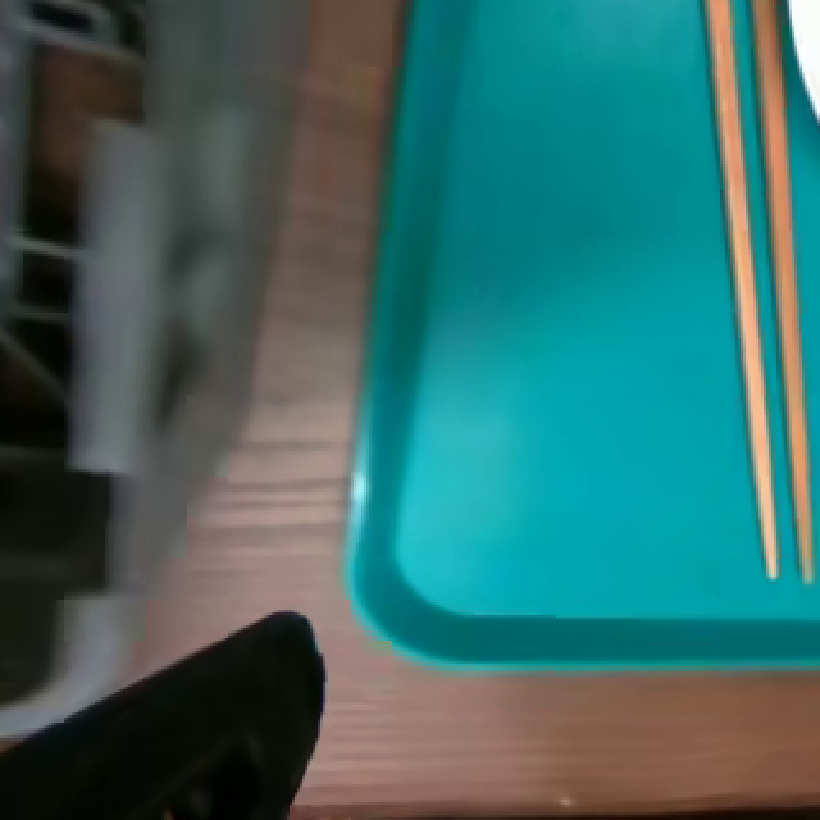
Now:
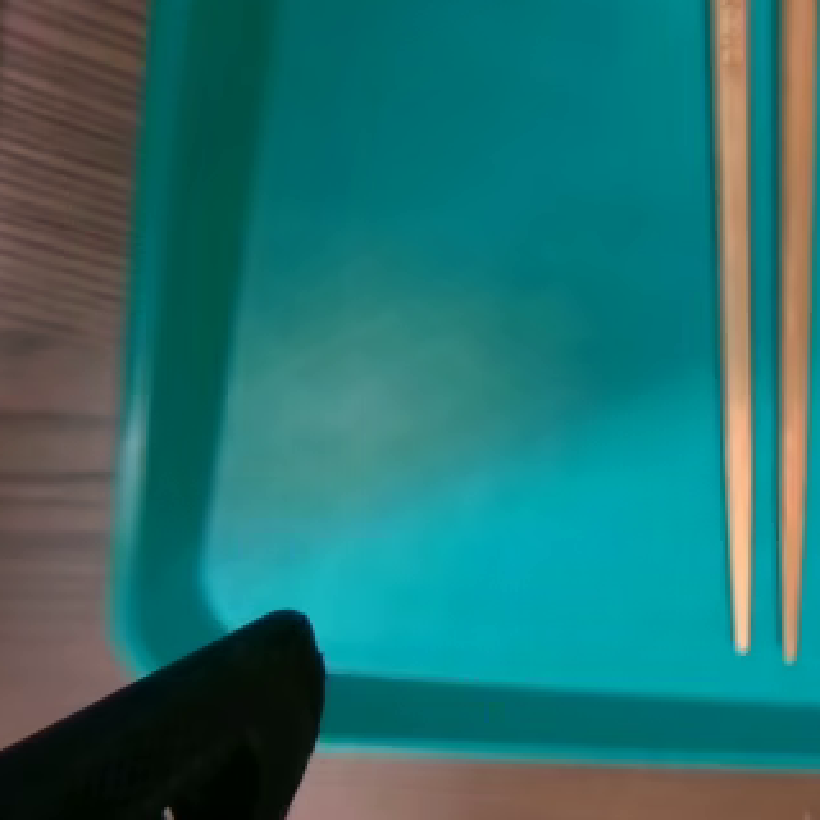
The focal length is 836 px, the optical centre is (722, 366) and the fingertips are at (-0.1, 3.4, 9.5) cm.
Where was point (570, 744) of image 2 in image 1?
[651, 655]
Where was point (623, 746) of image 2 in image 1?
[691, 655]
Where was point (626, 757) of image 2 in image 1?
[693, 662]
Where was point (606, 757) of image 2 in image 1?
[678, 663]
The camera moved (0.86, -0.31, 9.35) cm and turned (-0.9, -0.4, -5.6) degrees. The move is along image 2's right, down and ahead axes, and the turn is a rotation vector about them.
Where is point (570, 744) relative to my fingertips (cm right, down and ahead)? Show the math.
Match in image 1: (651, 655)
Lens distortion: small
Without the rotation = (651, 655) rotated by (0.9, 0.4, 5.6) degrees = (630, 632)
Disparity in y = 632 − 744 = -112 px
Pixels from centre = 632 − 366 = 266 px
Depth = (focal length × move down − pixels from centre × move ahead) / disparity = (836 × (-0.31) − 266 × 9.35) / (-112) = (-259.16 − 2487.1) / (-112) = -2746.26 / (-112) = 24.5 cm
Right of the camera = (x − centre x) × depth / focal length = (570 − 722) × 24.5 / 836 = -4.5 cm
Down from the camera = (y − centre y) × depth / focal length = (744 − 366) × 24.5 / 836 = 11.1 cm
From the fingertips = (right, down, depth) − fingertips = (-4.5, 11.1, 24.5) − (-0.1, 3.4, 9.5) = (-4.4, 7.7, 15.0) cm
Between the fingers? no
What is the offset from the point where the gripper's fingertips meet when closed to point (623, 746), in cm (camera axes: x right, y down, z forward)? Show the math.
Match in image 1: (691, 655)
Lens distortion: small
Without the rotation = (691, 655) rotated by (0.9, 0.4, 5.6) degrees = (670, 636)
Disparity in y = 636 − 746 = -110 px
Pixels from centre = 636 − 366 = 270 px
Depth = (focal length × move down − pixels from centre × move ahead) / disparity = (836 × (-0.31) − 270 × 9.35) / (-110) = (-259.16 − 2524.5) / (-110) = -2783.66 / (-110) = 25.3 cm
Right of the camera = (x − centre x) × depth / focal length = (623 − 722) × 25.3 / 836 = -3.0 cm
Down from the camera = (y − centre y) × depth / focal length = (746 − 366) × 25.3 / 836 = 11.5 cm
From the fingertips = (right, down, depth) − fingertips = (-3.0, 11.5, 25.3) − (-0.1, 3.4, 9.5) = (-2.9, 8.1, 15.8) cm
Between the fingers? no
